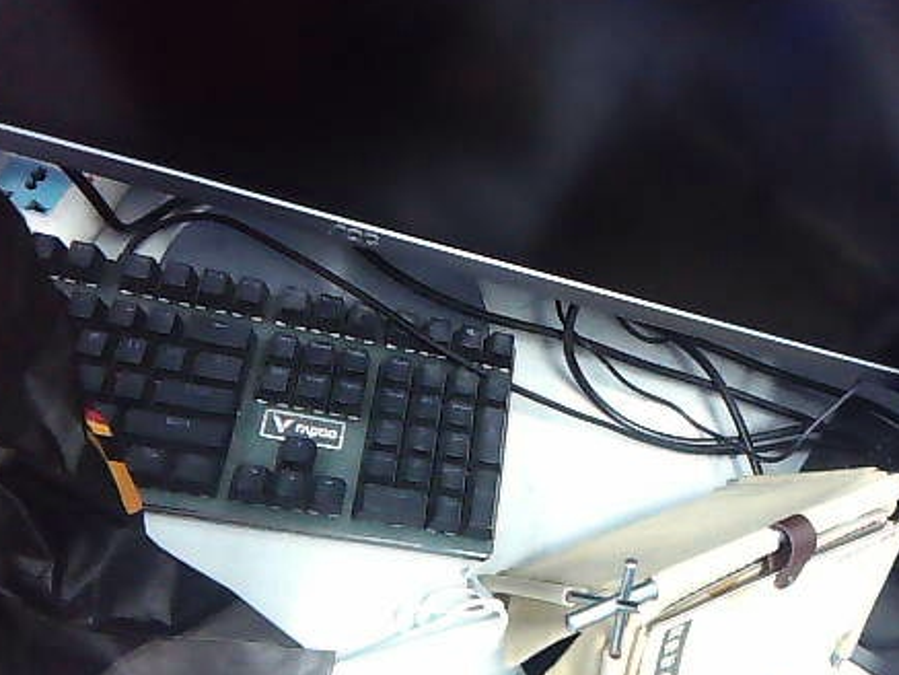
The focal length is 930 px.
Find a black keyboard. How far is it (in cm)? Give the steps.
Pixel: (297, 422)
Opposite edges: (236, 522), (283, 288)
Size in pixels = sqrt((283 - 236)^2 + (522 - 288)^2) = 239 px
Real size ≈ 13.5 cm
Depth = focal length * real size / size in pixels = 930 * 13.5 / 239 = 52.5 cm
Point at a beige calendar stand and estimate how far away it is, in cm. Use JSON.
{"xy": [727, 626], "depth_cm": 45.7}
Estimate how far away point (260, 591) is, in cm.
49.1
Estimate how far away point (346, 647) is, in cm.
49.2
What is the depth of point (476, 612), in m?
0.511
